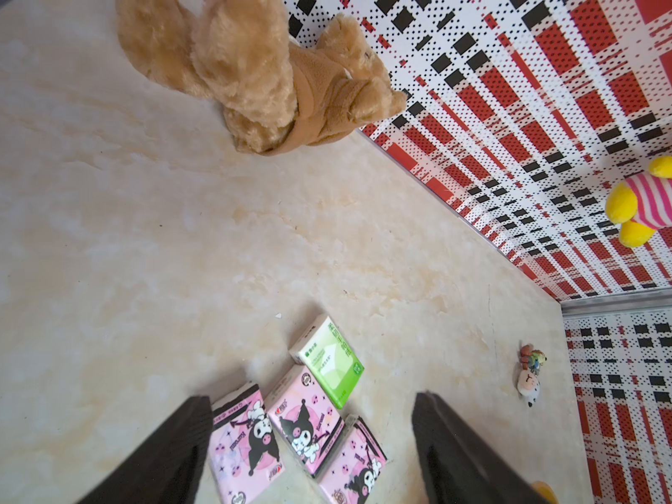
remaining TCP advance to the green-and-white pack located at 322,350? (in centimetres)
15.4 cm
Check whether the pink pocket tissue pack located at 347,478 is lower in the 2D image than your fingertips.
Yep
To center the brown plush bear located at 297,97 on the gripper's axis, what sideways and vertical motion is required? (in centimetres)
Left 1.2 cm, up 8.7 cm
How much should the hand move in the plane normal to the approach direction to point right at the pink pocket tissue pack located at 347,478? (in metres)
Right 0.035 m, down 0.216 m
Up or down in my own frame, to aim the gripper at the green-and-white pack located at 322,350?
Down
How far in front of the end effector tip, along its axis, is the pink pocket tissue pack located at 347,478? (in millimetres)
86 mm
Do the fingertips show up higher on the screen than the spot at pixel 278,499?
Yep
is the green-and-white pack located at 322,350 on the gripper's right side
Yep
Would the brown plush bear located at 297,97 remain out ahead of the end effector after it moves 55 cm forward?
Nope
